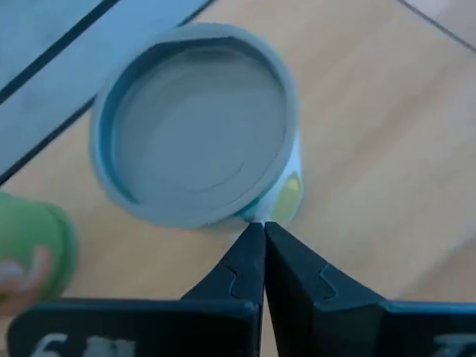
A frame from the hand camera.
The image puts the can located at (195, 143) at a depth of 111 millimetres.
The span of the can located at (195, 143) from edge to edge is 72 millimetres.
